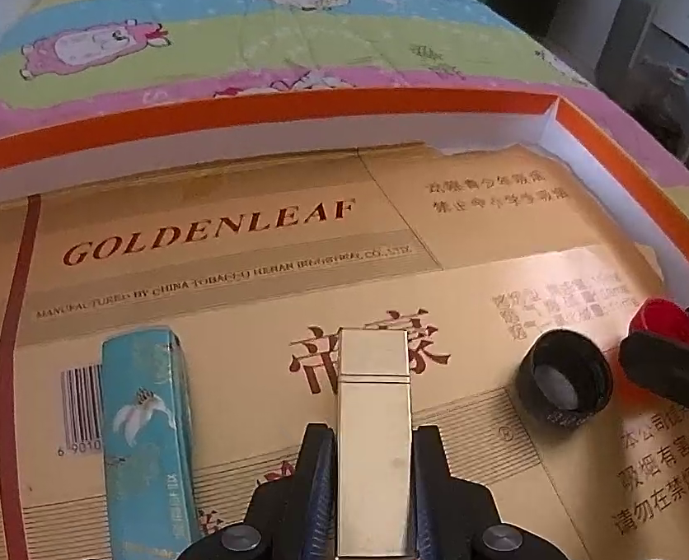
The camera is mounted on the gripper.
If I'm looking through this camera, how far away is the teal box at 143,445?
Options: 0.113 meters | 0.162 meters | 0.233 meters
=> 0.113 meters
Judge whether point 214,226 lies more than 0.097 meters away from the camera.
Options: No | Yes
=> Yes
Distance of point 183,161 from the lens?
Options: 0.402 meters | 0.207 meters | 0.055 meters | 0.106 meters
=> 0.207 meters
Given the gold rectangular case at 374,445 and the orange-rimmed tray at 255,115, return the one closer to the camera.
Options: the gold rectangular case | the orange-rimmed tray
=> the gold rectangular case
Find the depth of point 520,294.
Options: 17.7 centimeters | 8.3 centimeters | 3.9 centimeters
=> 17.7 centimeters
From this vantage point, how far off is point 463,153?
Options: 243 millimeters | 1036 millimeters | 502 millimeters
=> 243 millimeters
